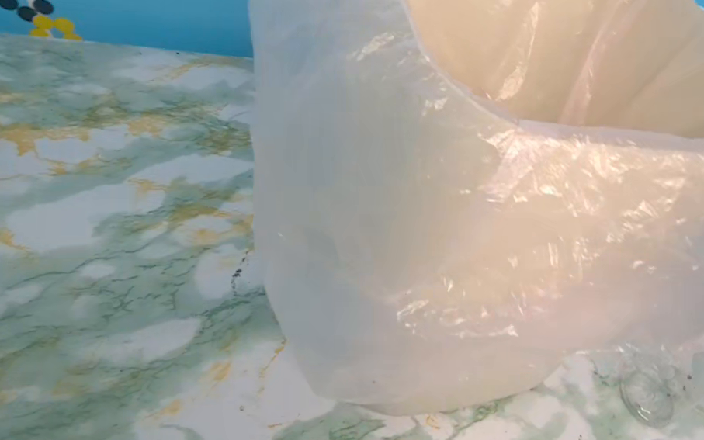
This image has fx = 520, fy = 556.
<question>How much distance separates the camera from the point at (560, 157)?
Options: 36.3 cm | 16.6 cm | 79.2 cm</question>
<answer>16.6 cm</answer>
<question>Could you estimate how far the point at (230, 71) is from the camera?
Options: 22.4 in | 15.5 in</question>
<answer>22.4 in</answer>
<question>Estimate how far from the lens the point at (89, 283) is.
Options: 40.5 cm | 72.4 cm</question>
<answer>40.5 cm</answer>
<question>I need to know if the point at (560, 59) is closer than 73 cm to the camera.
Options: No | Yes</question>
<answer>Yes</answer>
